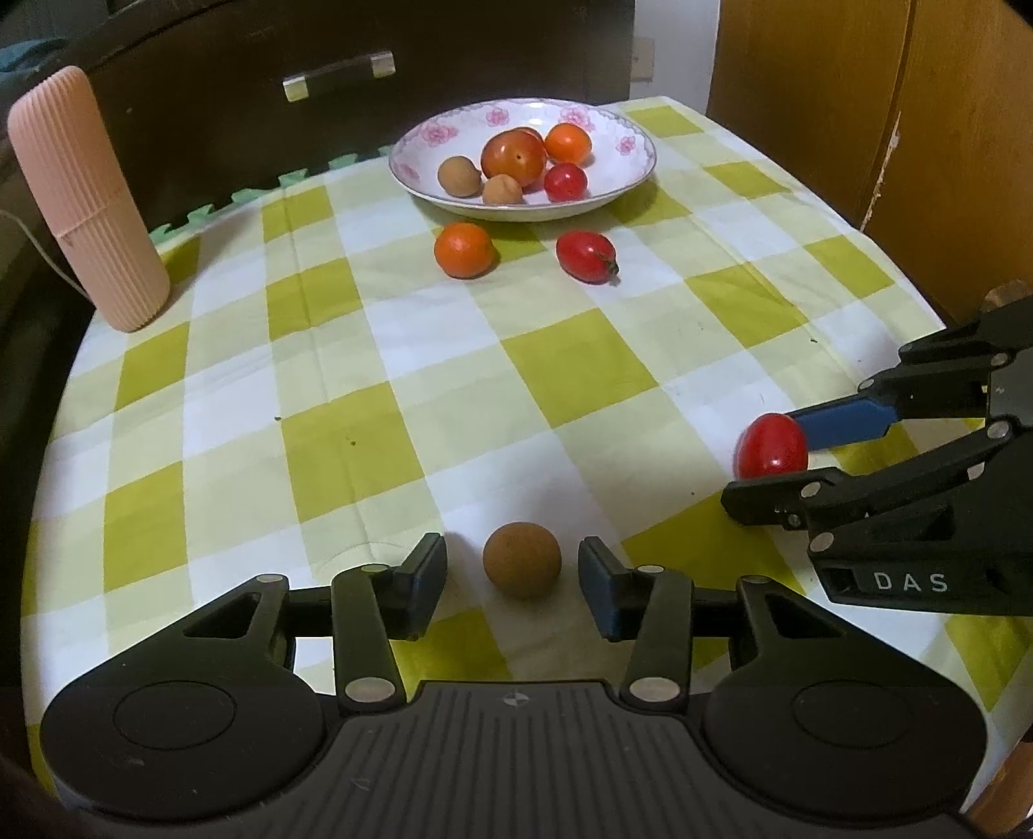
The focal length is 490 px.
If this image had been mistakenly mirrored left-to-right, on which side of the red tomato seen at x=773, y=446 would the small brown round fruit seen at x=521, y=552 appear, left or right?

right

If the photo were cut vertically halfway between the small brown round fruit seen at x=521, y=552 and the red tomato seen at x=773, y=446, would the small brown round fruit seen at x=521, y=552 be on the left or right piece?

left

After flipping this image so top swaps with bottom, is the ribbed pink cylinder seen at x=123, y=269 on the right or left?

left

